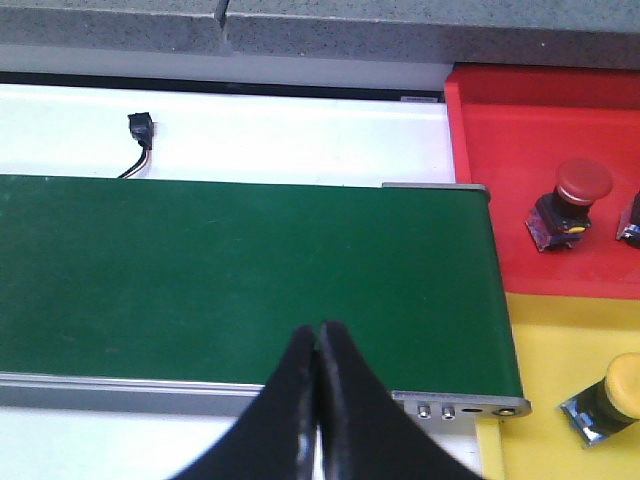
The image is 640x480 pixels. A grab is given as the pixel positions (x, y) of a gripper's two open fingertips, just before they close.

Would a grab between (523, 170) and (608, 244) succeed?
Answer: Yes

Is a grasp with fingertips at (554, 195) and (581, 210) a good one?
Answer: No

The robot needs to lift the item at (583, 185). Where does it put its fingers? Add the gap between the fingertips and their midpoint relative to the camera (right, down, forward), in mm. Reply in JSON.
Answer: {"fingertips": [[531, 184], [607, 222]], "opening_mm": 59, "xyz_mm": [190, -19, 376]}

